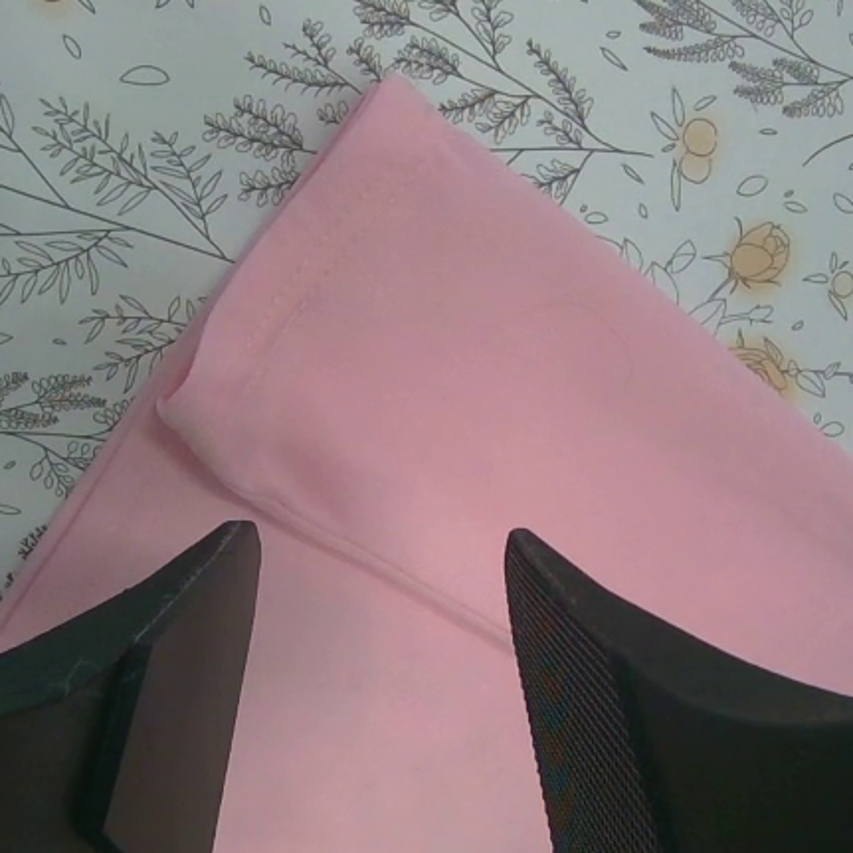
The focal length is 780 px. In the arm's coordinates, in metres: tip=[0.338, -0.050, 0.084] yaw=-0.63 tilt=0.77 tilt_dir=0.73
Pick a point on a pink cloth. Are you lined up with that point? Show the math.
Pink cloth: pixel (426, 373)
Going straight down, the gripper lands at: (331, 484)
Gap right in the picture ≈ 0.027 m
Gap up in the picture ≈ 0.031 m
Picture right, in the arm's axes = (cos(yaw), sin(yaw)) = (cos(-0.63), sin(-0.63)) = (0.808, -0.589)
Picture up, in the arm's axes = (-sin(yaw), cos(yaw)) = (0.589, 0.808)
Move = gap right * picture right + gap up * picture up = 0.027 * (0.808, -0.589) + 0.031 * (0.589, 0.808) = (0.040, 0.009) m
Goal = tip + move = (0.338, -0.050) + (0.040, 0.009) = (0.378, -0.041) m
Distance to move = sqrt(0.040^2 + 0.009^2) = 0.041 m
Lined up (within 0.02 m)? 0.041 >= 0.02, so no
